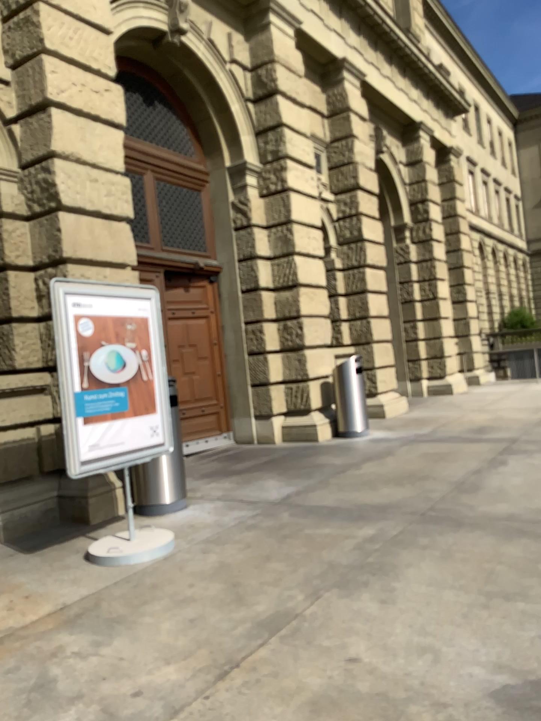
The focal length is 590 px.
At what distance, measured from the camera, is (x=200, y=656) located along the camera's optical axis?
2771 millimetres

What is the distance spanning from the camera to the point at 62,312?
13.7ft

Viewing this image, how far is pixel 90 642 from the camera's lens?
3.03 metres

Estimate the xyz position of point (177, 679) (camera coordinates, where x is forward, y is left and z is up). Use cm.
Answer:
(260, 40, -143)

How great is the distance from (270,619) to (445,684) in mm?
996

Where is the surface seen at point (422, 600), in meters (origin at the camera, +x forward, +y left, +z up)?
(3.12, -0.81, -1.30)

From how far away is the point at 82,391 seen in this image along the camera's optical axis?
4320mm

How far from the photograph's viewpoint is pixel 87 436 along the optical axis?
4.29m

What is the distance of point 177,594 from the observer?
3559 millimetres

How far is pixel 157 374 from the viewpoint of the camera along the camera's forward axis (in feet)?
16.2

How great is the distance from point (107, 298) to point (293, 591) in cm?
253

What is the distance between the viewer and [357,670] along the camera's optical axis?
253 centimetres

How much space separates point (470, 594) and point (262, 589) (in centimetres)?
117

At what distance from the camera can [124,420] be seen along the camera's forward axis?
15.1 feet

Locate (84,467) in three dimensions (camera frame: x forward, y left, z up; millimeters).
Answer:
(4285, 1337, -832)
